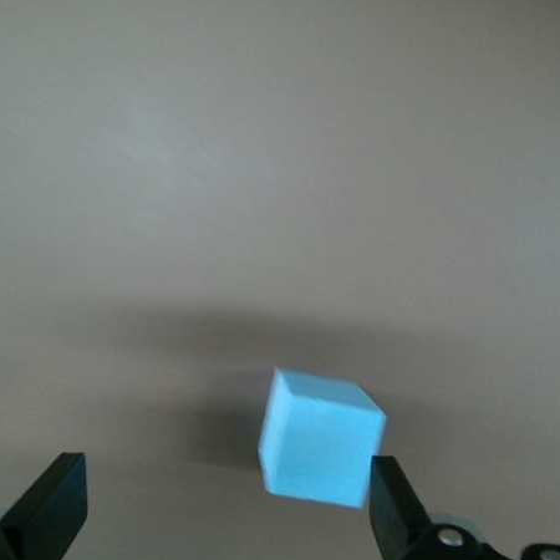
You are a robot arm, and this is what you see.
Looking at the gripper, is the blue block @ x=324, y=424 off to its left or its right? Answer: Right
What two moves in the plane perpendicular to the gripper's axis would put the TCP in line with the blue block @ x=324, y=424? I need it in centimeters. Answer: 4.5 centimeters right; 2.6 centimeters down
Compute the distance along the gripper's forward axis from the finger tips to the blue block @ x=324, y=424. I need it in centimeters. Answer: 10.0 centimeters
